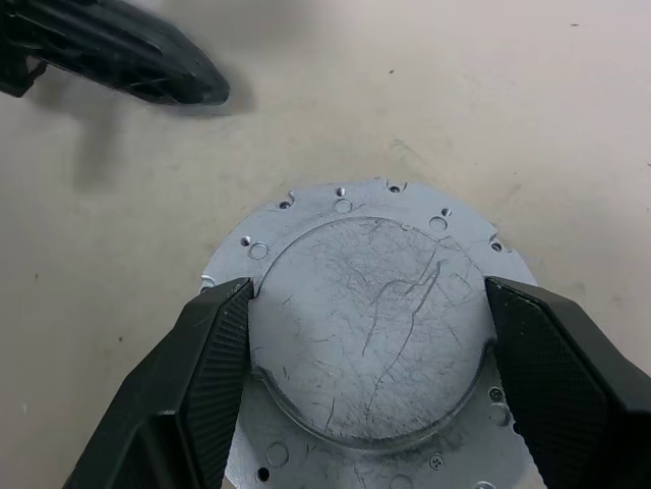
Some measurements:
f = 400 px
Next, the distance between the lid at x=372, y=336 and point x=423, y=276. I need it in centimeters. 2 cm.
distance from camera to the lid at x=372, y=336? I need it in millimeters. 93 mm.
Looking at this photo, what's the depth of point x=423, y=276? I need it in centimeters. 10 cm.
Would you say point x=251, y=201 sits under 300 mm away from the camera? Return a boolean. True
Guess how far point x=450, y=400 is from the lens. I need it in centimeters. 9 cm.
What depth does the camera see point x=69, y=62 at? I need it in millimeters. 138 mm.
